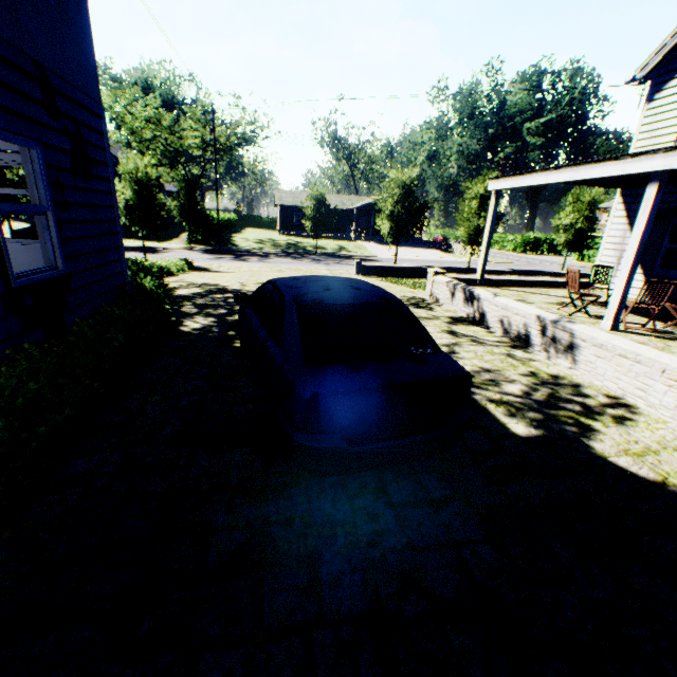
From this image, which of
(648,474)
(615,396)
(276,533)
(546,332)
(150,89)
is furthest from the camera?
(150,89)

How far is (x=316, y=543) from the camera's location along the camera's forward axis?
8.68ft

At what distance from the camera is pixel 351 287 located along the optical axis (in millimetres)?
4129

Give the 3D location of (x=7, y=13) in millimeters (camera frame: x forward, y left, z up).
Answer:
(3676, 3590, 3532)

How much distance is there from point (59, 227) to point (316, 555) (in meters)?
5.17

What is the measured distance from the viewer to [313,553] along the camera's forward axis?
2562 millimetres

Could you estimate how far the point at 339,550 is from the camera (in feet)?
8.53

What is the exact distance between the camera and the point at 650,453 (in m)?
4.03

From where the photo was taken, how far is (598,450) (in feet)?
13.2

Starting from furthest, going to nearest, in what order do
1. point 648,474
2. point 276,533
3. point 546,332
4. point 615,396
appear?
1. point 546,332
2. point 615,396
3. point 648,474
4. point 276,533

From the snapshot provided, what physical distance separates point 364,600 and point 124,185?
2401 cm

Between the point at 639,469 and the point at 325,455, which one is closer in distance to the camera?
the point at 325,455

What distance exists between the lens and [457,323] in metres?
9.03

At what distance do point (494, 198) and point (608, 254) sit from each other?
512 cm

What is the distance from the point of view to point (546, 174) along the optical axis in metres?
8.70

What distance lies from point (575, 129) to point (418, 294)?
280 feet

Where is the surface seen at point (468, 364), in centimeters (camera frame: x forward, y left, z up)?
(633, -242, -48)

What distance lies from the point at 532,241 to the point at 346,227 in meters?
31.3

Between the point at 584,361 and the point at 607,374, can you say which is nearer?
the point at 607,374

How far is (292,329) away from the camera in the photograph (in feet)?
10.9

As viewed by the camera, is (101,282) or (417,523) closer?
(417,523)

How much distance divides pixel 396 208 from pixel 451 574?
2252cm

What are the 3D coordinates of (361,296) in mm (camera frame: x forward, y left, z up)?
(3826, -257, 472)
